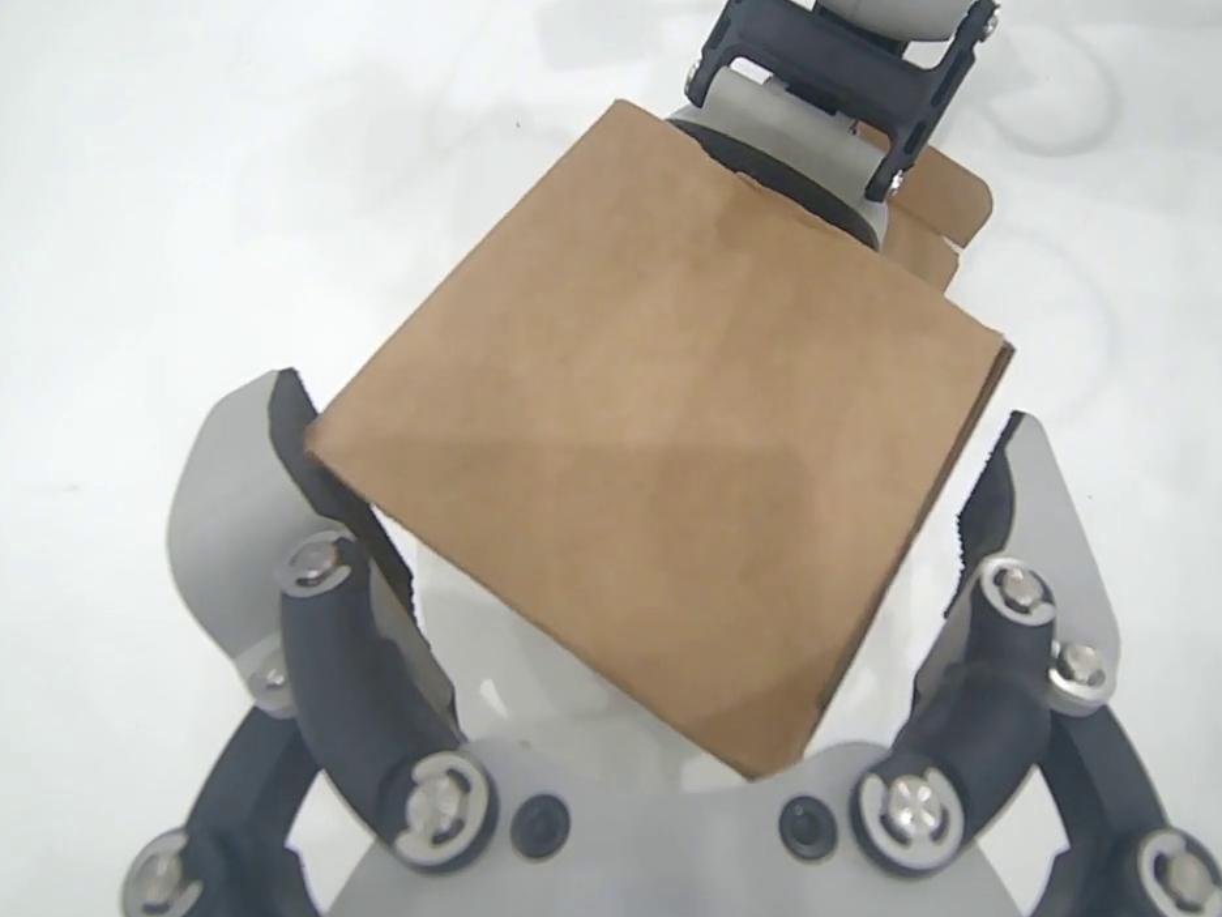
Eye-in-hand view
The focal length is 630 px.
Measured across, the cardboard at pixel (683, 421) comes to 9 centimeters.
The distance from the camera to the cardboard at pixel (683, 421) is 10 centimeters.
